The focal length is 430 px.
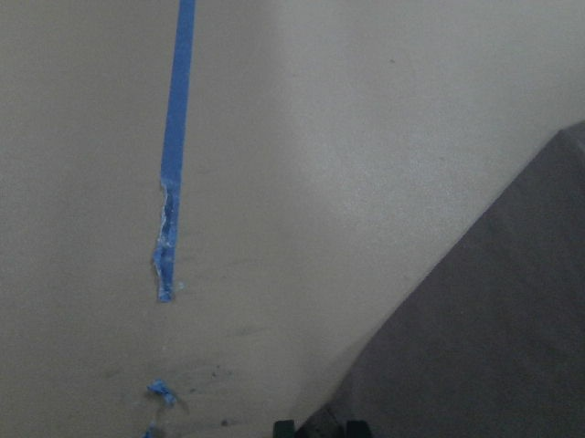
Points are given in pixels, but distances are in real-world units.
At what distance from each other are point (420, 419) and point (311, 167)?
121 mm

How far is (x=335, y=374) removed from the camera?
167 mm

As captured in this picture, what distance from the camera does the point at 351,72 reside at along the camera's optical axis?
9.62 inches

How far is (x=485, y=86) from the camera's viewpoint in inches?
9.73

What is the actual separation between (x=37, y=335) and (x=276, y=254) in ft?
0.329

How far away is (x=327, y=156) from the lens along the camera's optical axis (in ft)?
0.708

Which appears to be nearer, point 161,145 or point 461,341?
point 461,341

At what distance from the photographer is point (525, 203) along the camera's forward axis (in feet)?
0.692

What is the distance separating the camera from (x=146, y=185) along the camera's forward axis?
201 mm

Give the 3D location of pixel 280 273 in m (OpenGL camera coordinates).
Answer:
(-0.006, -0.023, -0.185)

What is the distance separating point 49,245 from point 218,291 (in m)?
0.076

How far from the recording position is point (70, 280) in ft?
0.582

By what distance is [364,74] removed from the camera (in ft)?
0.801

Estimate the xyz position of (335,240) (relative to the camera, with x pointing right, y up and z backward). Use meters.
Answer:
(0.019, -0.009, -0.194)

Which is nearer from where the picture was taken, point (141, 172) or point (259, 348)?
point (259, 348)

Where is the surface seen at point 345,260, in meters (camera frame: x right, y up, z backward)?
(0.023, -0.017, -0.190)

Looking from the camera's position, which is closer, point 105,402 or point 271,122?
point 105,402

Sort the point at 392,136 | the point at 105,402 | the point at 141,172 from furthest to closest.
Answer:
the point at 392,136
the point at 141,172
the point at 105,402

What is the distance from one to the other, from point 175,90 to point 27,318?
0.430 ft

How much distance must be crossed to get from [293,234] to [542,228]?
0.395 ft

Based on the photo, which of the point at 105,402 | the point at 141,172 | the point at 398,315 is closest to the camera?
the point at 105,402

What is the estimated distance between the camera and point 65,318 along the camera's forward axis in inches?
6.69
